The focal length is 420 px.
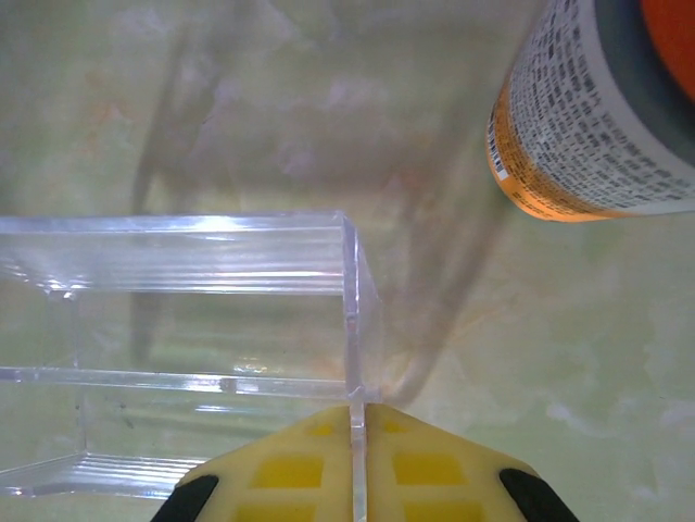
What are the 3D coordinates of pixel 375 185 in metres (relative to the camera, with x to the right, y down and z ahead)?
(0.008, -0.025, 0.139)

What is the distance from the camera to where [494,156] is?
11.7 cm

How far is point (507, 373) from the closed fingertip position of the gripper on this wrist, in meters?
0.07

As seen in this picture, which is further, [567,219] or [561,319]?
[561,319]

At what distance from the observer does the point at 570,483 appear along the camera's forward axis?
0.14 metres

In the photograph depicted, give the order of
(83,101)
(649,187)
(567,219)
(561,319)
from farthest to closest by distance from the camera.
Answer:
(83,101) → (561,319) → (567,219) → (649,187)

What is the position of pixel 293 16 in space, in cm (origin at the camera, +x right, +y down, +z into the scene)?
(-1.9, -8.2, 14.0)

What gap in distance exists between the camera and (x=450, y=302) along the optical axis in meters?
0.14

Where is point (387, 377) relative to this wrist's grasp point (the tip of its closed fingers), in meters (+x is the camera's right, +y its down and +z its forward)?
(0.011, 0.002, 0.049)

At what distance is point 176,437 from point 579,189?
6.01 inches

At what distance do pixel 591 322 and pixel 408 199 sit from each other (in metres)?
0.07

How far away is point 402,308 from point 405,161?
48 millimetres

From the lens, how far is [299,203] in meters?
0.14

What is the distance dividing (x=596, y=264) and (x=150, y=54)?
0.17 meters

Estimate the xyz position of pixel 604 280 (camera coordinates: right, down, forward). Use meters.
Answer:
(0.078, 0.006, 0.130)

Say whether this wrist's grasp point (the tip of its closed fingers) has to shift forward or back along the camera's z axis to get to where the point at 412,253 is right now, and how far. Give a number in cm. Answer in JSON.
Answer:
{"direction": "forward", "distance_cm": 4.5}

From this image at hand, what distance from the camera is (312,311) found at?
144 millimetres

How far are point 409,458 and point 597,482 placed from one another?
0.10 meters

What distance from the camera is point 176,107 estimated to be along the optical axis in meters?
0.15

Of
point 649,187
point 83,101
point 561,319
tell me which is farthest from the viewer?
point 83,101

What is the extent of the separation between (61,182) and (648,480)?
22.6cm

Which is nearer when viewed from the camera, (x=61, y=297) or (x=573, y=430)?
(x=573, y=430)

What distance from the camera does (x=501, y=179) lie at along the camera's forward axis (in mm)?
119

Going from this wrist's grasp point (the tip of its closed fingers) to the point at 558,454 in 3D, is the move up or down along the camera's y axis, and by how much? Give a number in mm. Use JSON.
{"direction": "down", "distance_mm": 25}

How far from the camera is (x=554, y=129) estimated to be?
2.91 inches

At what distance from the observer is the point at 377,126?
138mm
